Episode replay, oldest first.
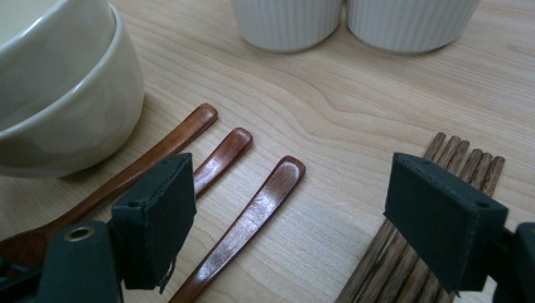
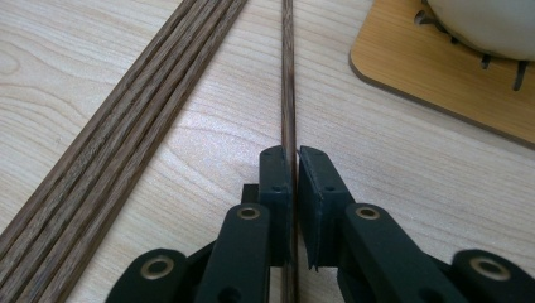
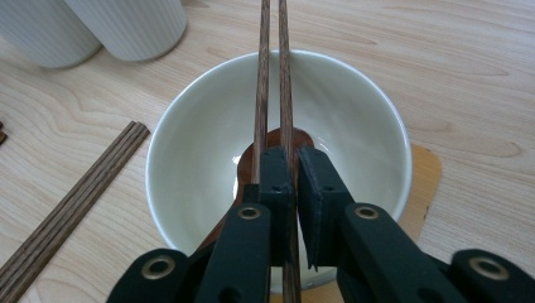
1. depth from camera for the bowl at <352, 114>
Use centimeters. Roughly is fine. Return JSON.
{"answer_cm": 15}
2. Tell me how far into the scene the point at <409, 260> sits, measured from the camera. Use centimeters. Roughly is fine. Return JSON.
{"answer_cm": 5}
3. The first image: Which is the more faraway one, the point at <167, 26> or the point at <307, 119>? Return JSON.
{"answer": "point at <167, 26>"}
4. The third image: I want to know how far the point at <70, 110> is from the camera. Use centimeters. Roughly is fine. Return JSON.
{"answer_cm": 25}
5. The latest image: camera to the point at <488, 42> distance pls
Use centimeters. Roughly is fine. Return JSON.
{"answer_cm": 22}
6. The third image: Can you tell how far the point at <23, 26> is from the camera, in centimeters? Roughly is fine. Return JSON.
{"answer_cm": 23}
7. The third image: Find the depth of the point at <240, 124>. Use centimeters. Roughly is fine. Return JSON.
{"answer_cm": 18}
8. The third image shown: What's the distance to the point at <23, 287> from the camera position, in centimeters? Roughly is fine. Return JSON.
{"answer_cm": 18}
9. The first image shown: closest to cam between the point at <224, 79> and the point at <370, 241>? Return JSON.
{"answer": "point at <370, 241>"}
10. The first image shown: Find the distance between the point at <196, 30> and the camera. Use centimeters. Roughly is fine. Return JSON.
{"answer_cm": 25}
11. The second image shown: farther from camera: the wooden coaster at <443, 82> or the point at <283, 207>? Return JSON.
{"answer": "wooden coaster at <443, 82>"}
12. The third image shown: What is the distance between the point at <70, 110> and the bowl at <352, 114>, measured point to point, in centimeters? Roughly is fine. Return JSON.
{"answer_cm": 25}
